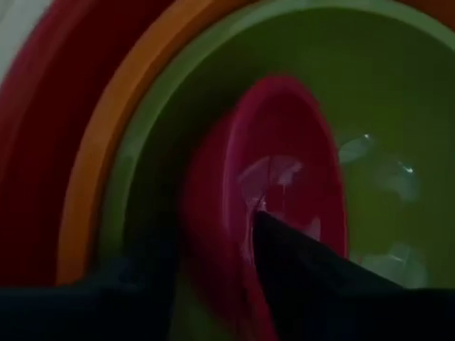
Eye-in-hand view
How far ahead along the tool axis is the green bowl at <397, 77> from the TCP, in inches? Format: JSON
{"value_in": 1.9}
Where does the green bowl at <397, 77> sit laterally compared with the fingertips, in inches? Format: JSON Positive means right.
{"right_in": 3.3}
